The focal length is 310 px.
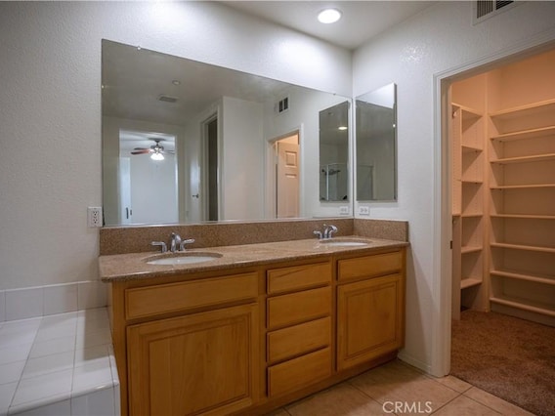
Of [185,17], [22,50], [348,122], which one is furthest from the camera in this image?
[348,122]

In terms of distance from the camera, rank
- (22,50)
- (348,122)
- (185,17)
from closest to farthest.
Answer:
1. (22,50)
2. (185,17)
3. (348,122)

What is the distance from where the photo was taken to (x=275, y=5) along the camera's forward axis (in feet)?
6.77

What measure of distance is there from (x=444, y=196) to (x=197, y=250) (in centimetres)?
165

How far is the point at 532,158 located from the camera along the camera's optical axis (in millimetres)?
2966

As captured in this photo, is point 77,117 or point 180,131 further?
point 180,131

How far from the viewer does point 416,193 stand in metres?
2.19

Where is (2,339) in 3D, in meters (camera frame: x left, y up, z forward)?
(1.18, -0.56, 1.30)

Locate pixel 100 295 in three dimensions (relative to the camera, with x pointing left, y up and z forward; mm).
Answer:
(975, -480, 1668)

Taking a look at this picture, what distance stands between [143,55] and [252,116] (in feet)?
2.64

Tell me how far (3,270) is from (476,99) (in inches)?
162

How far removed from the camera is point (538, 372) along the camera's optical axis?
6.86 ft

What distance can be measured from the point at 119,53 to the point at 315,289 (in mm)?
1768

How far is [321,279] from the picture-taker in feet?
5.94

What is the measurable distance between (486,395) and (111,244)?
239 centimetres

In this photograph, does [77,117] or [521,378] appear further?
[521,378]

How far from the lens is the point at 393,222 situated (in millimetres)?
2326

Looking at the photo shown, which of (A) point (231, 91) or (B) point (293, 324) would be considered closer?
(B) point (293, 324)

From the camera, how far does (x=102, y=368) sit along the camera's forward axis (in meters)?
1.09

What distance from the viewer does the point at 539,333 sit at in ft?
8.91

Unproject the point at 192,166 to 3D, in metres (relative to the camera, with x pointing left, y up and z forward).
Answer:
(0.57, 0.28, 2.06)

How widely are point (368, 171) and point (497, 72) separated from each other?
2.16m

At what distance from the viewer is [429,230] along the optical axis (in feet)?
6.92
